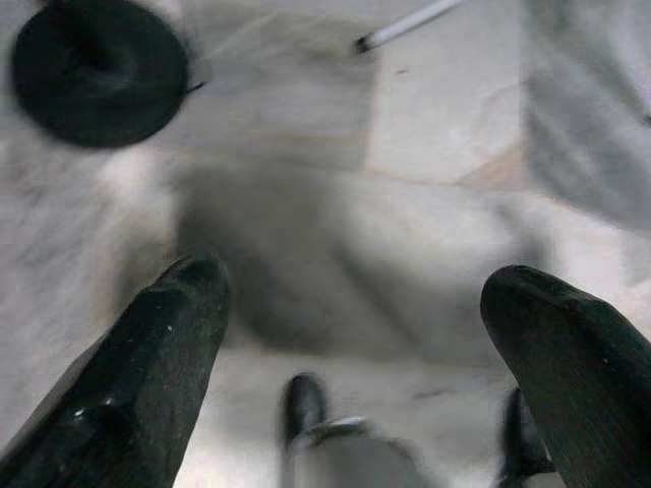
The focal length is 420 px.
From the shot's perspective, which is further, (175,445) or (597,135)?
(597,135)

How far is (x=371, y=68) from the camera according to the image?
0.779 m

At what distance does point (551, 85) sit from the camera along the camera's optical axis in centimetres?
80.3

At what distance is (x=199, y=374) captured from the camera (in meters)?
0.079

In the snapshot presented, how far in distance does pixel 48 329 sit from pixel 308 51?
2.133ft

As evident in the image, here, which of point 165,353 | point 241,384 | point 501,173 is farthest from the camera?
point 501,173

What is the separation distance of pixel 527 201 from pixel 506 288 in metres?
0.726

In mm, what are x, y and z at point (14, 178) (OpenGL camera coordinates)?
(-517, 107, -673)

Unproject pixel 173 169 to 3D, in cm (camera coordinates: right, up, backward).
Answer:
(-27.1, 12.8, -71.1)

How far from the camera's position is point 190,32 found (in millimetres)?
780

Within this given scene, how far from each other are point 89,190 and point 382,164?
495 millimetres

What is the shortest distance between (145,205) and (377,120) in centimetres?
42.8

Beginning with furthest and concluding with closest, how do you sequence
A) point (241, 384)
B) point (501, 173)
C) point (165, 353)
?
point (501, 173) → point (241, 384) → point (165, 353)

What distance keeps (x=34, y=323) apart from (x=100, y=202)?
20.8 centimetres

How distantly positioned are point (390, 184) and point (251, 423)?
0.443 metres

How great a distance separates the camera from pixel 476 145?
754 millimetres

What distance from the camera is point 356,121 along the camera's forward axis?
0.753 metres

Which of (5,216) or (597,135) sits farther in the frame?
(597,135)

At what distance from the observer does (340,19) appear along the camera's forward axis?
803mm

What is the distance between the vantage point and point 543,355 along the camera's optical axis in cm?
7.7

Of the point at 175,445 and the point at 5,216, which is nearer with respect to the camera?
the point at 175,445

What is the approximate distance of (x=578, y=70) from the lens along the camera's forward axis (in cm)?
81.5

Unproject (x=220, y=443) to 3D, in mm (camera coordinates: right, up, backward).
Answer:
(-161, -289, -599)
